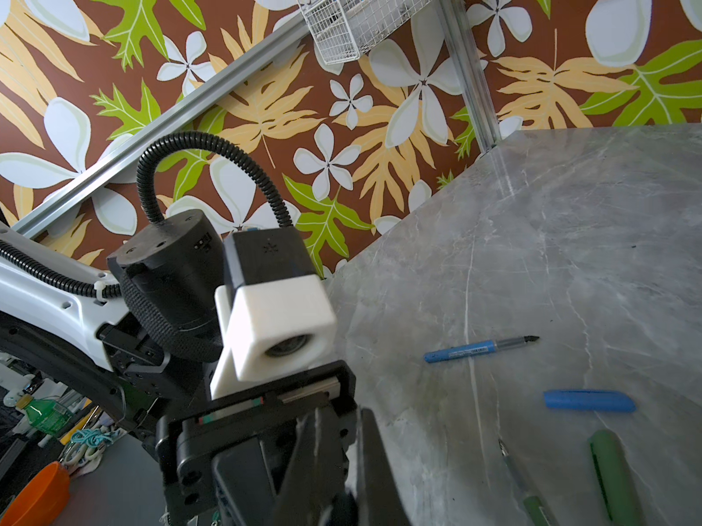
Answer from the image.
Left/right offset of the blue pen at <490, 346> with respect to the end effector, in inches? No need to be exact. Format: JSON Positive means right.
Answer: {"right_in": 7}
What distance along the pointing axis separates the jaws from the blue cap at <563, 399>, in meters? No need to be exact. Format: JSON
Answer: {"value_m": 0.11}
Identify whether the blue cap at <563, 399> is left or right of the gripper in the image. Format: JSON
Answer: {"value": "right"}
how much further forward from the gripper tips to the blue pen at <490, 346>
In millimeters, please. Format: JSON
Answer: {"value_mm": 188}
